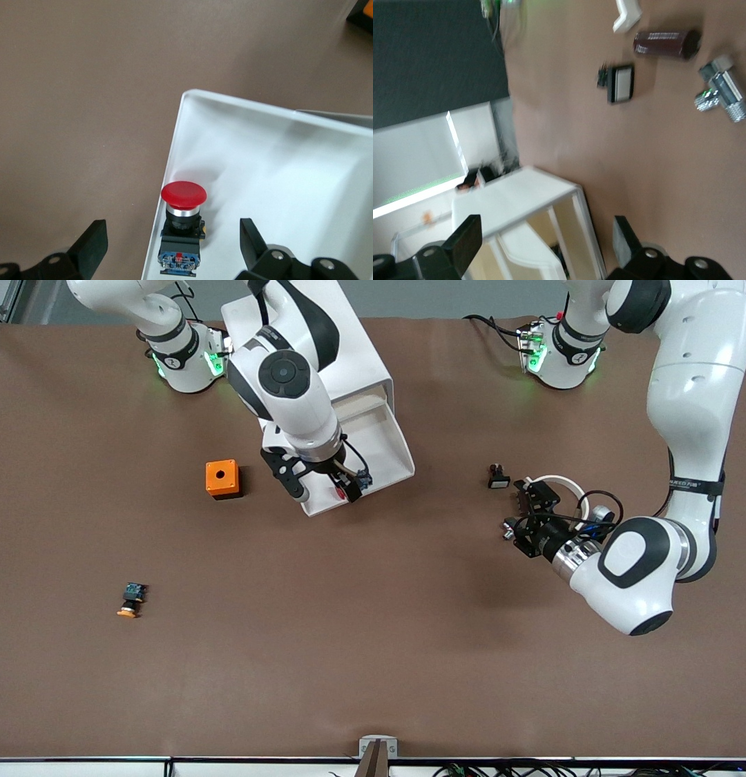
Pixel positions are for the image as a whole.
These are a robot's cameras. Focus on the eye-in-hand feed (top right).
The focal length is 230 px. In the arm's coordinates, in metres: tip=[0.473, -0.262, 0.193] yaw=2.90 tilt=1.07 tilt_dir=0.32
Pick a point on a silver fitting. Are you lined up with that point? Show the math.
Silver fitting: at (723, 94)
Where the gripper would land if lowered straight down: (699, 143)
Error right in the image ≈ 0.012 m
Error up in the image ≈ 0.066 m
Image right, in the arm's axes = (cos(yaw), sin(yaw)) = (cos(2.90), sin(2.90)) = (-0.971, 0.239)
Image up, in the arm's axes = (-sin(yaw), cos(yaw)) = (-0.239, -0.971)
Move = error right × image right + error up × image up = 0.012 × (-0.971, 0.239) + 0.066 × (-0.239, -0.971) = (-0.027, -0.061) m
Target = tip + move = (0.473, -0.262) + (-0.027, -0.061) = (0.446, -0.323) m
Distance to move = √((-0.027)² + (-0.061)²) = 0.067 m
Lined up (within 0.02 m)? 0.067 ≥ 0.02, so no
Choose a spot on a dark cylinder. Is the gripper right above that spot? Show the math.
Dark cylinder: at (664, 43)
Where the gripper would land if lowered straight down: (699, 143)
Error right in the image ≈ -0.054 m
Error up in the image ≈ 0.101 m
Image right, in the arm's axes = (cos(yaw), sin(yaw)) = (cos(2.90), sin(2.90)) = (-0.971, 0.239)
Image up, in the arm's axes = (-sin(yaw), cos(yaw)) = (-0.239, -0.971)
Move = error right × image right + error up × image up = -0.054 × (-0.971, 0.239) + 0.101 × (-0.239, -0.971) = (0.028, -0.111) m
Target = tip + move = (0.473, -0.262) + (0.028, -0.111) = (0.501, -0.373) m
Distance to move = √(0.028² + (-0.111)²) = 0.114 m
Lined up (within 0.02 m)? 0.114 ≥ 0.02, so no
